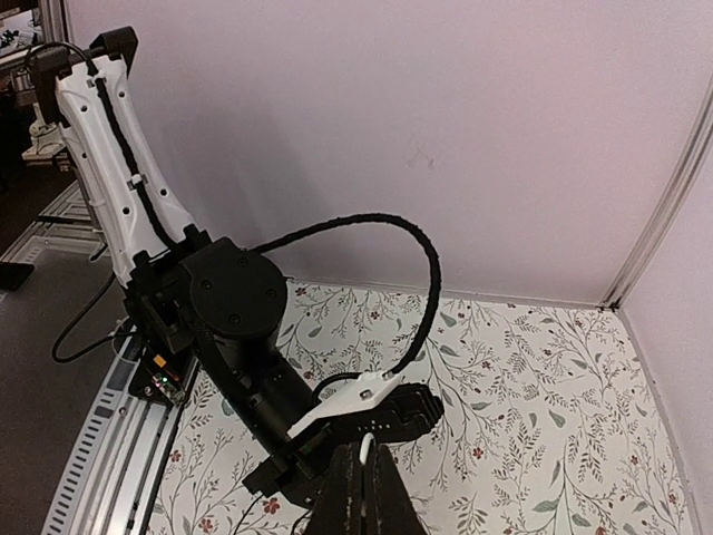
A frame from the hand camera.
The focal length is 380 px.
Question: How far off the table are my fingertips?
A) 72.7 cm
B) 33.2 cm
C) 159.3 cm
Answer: B

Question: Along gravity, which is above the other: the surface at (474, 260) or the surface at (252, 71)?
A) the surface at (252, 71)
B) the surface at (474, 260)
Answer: A

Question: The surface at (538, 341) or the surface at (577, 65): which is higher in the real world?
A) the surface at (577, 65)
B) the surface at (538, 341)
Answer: A

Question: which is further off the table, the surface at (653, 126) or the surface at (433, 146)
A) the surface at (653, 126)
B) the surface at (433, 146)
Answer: A

